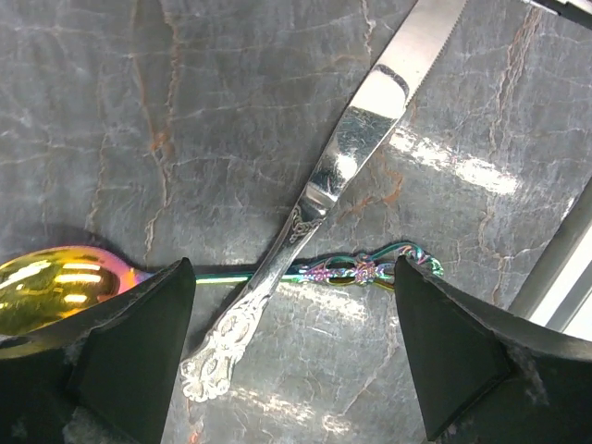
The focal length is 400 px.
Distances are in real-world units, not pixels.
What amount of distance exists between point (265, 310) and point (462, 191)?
10.5 cm

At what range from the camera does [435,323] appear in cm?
10.5

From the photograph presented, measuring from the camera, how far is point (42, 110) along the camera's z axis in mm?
166

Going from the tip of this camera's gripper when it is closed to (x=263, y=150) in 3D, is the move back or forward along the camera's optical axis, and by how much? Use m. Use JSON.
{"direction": "forward", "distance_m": 0.020}

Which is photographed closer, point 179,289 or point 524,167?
point 179,289

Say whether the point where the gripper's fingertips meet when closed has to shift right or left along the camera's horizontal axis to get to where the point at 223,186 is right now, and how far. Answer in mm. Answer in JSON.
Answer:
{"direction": "left", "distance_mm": 31}

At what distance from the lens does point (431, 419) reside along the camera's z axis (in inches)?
4.26

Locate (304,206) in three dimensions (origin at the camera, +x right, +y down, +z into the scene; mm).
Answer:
(4, -7, 176)

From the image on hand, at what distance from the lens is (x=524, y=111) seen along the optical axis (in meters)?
0.161

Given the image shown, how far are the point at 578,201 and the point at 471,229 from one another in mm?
47

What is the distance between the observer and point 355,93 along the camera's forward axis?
0.161m

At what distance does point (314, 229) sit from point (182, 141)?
0.068m

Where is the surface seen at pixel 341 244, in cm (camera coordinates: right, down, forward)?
(2.1, 1.0, 18.1)

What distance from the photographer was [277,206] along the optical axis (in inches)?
6.95

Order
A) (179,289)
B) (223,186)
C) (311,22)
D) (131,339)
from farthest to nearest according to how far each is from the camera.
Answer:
(223,186)
(311,22)
(179,289)
(131,339)

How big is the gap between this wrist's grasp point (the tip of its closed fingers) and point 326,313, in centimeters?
5.3

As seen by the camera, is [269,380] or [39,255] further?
[269,380]

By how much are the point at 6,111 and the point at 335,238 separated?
15.0 cm

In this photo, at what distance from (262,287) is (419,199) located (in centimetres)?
8.1

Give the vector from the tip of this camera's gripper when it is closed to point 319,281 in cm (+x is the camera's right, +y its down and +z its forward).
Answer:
(1.2, 1.1, 3.7)

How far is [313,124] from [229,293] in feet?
0.287

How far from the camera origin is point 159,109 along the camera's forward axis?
0.541 ft

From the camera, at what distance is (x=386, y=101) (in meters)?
0.161

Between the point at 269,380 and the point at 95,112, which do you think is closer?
the point at 95,112

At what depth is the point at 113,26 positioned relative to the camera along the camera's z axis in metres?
0.156

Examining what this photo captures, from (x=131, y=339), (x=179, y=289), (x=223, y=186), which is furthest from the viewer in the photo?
(x=223, y=186)

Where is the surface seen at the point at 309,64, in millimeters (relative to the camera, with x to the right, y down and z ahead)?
(5, -62, 158)
